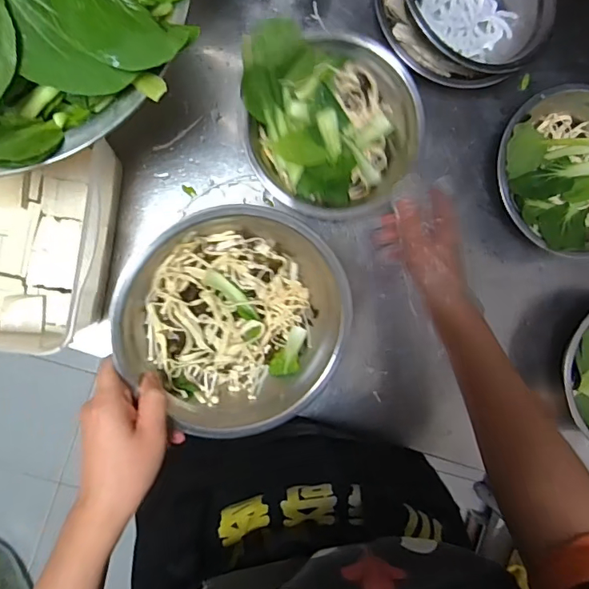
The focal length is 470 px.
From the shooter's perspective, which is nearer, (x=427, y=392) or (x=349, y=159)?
(x=349, y=159)

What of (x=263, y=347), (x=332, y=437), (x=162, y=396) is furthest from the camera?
(x=332, y=437)

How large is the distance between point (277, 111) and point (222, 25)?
0.605 feet

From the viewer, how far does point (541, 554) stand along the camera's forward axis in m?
0.356

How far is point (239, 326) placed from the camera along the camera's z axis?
0.428 metres

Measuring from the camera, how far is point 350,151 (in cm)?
52.3

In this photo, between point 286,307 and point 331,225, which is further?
point 331,225

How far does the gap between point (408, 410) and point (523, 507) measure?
0.225 m

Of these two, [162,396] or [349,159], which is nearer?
[162,396]

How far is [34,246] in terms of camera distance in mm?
484

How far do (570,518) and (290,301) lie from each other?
0.930ft

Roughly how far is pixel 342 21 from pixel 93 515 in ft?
1.821

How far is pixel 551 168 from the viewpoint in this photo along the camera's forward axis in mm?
549

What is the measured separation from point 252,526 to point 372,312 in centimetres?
28.1

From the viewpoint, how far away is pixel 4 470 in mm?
1336

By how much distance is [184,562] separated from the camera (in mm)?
360

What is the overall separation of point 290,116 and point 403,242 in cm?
19.7

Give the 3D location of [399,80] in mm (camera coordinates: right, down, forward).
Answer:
(113, -230, 500)

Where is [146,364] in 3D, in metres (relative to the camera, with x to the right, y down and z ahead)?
(-0.123, 0.059, 0.404)

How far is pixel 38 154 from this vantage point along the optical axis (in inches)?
12.38

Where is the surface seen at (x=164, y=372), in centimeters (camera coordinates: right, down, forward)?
(-11.1, 6.7, 41.2)

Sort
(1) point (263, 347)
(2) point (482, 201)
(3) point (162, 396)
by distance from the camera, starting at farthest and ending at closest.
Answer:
(2) point (482, 201) > (1) point (263, 347) > (3) point (162, 396)

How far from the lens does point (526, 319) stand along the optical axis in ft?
1.921
